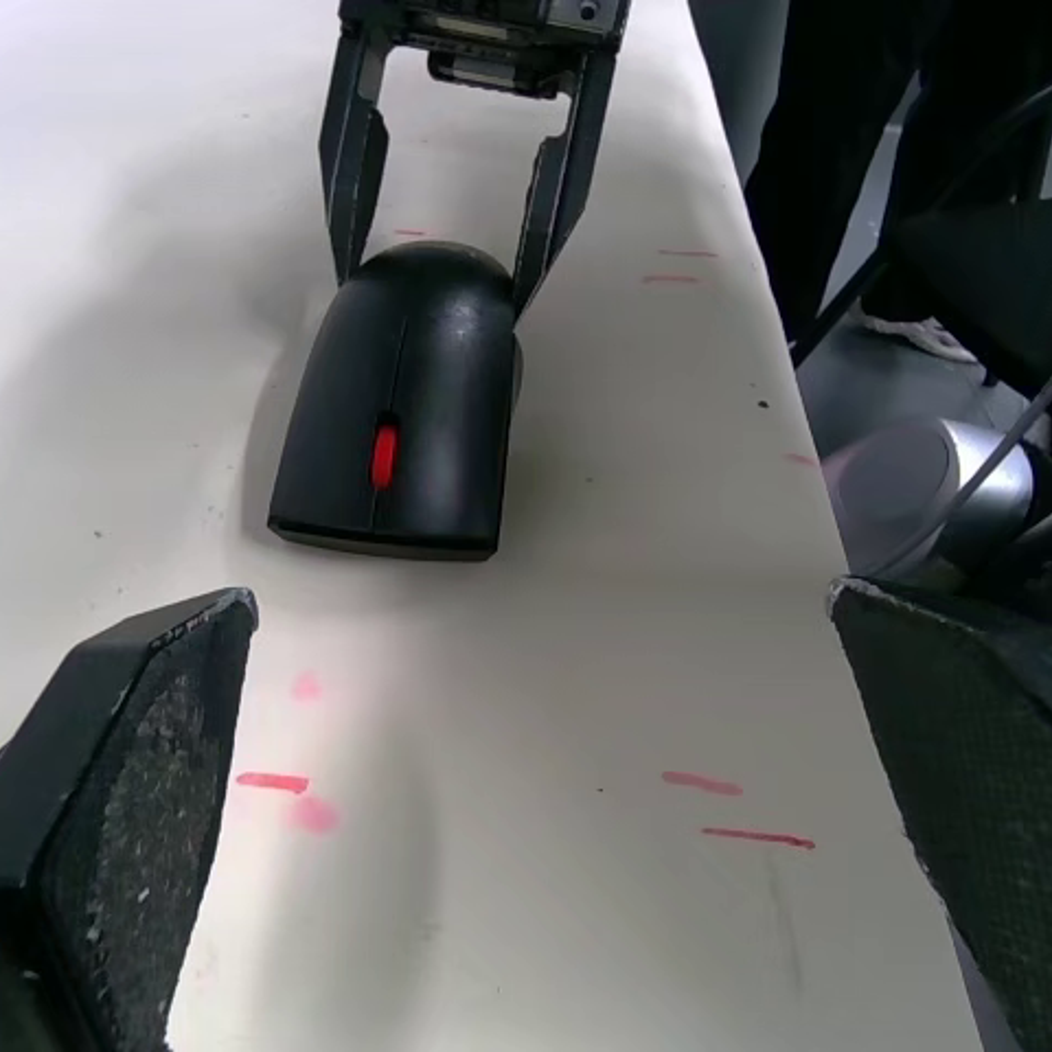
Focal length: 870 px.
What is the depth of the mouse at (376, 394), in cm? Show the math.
True size ≈ 5.8 cm
Edge pixels: (301, 384), (512, 412)
Size in the image = √((512 - 301)² + (412 - 384)²) = 213 px
Distance from the camera = focal length · true size / size in the image = 870 · 5.8 / 213 = 23.7 cm
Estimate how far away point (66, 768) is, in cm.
6.1
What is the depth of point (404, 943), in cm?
16.3
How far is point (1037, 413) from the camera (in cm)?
35.8
